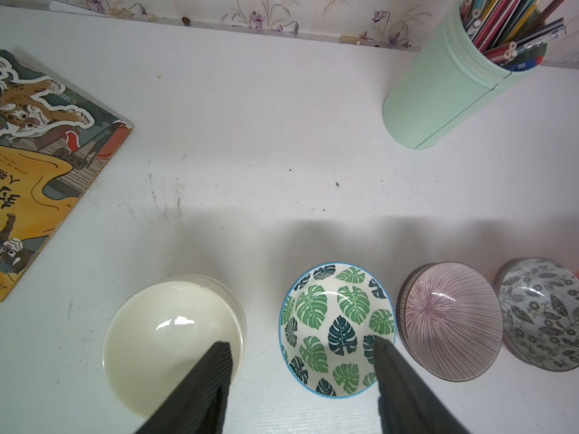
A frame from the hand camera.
| distance from camera to the spot at pixel (210, 311) | 23.9 cm |
| the leaf bowl seen at (337, 319) distance from lens | 28.9 cm |
| true distance the cream bowl seen at (171, 337) to the leaf bowl seen at (337, 319) | 17.8 cm |
| depth reading for the cream bowl seen at (171, 337) | 25.3 cm |
| the spot at pixel (352, 26) depth estimate | 39.8 cm |
